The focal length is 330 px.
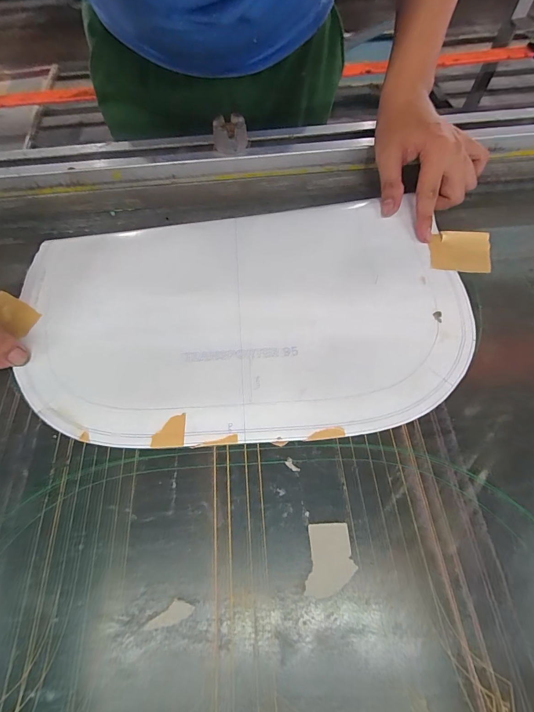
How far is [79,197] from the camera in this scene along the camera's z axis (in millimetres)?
364

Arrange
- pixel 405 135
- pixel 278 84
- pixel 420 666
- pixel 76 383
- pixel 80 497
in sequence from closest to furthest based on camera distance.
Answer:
pixel 420 666, pixel 80 497, pixel 76 383, pixel 405 135, pixel 278 84

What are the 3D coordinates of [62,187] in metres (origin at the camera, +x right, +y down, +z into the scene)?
(-0.246, -0.203, 0.360)

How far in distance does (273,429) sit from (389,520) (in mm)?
99

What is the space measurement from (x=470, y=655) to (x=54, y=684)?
0.242 meters

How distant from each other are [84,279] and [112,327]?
6.6 centimetres

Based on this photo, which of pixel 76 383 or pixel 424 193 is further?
pixel 424 193

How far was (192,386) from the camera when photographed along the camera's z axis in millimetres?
275

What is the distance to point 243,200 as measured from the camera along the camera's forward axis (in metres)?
0.374

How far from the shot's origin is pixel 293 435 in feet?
0.859

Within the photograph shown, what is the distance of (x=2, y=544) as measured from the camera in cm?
23.3

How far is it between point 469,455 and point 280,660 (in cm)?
18.2

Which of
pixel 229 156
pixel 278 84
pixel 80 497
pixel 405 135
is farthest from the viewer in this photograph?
pixel 278 84

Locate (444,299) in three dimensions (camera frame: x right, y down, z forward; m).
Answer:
(0.163, -0.055, 0.307)

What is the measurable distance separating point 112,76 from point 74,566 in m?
0.535

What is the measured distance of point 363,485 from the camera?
250 millimetres

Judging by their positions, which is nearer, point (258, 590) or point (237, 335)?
point (258, 590)

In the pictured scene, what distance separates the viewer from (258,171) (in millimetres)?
371

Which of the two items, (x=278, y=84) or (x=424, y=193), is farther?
(x=278, y=84)

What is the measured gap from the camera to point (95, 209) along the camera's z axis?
36.1 centimetres

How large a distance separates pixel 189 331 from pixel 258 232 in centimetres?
13.8

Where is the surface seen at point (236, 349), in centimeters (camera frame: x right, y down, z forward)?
(-2.8, -0.8, 28.8)

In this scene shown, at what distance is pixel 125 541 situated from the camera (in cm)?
23.5
